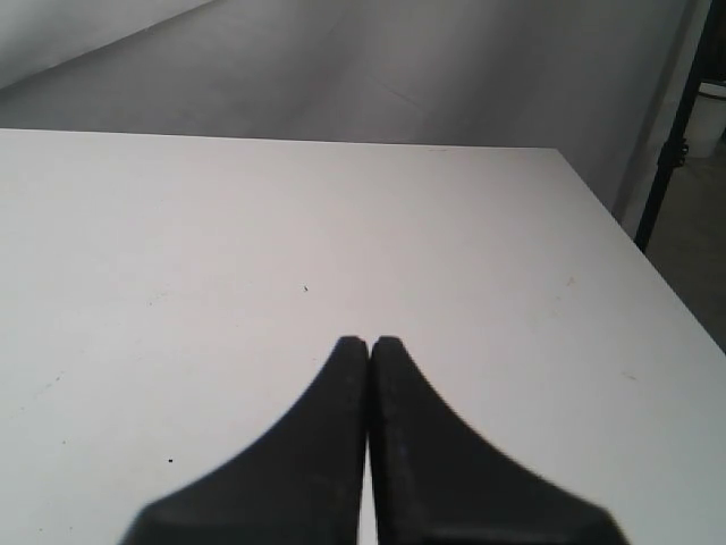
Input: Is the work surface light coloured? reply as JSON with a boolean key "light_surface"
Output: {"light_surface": true}
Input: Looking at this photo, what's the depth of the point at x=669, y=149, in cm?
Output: 88.1 centimetres
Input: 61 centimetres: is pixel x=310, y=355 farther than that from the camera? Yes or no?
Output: No
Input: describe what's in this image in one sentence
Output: A bare white tabletop with a few dark specks and scuffs, seen past two dark gripper fingers, with a grey backdrop behind it and a black pole at the right.
